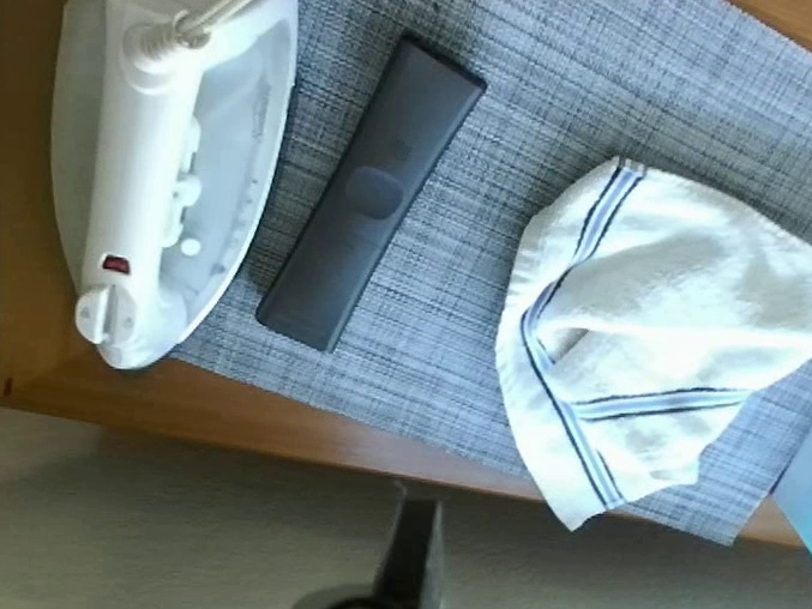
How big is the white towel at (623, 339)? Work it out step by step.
Real size ≈ 21.7 cm
Edge pixels: (519, 450), (748, 208)
Size in the image = sqrt((748 - 519)^2 + (450 - 208)^2) = 333 px
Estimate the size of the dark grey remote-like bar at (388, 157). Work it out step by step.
Real size ≈ 18.8 cm
Edge pixels: (286, 336), (445, 59)
Size in the image = sqrt((445 - 286)^2 + (336 - 59)^2) = 319 px
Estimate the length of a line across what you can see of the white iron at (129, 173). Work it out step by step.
Real size ≈ 11.0 cm
Edge pixels: (52, 173), (272, 173)
Size in the image = 272 - 52 = 220 px
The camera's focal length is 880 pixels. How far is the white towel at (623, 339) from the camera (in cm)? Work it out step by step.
Distance = focal length * real size / size in the image = 880 * 21.7 / 333 = 57.3 cm
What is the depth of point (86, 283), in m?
0.401
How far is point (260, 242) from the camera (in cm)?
52.7
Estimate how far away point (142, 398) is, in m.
0.573
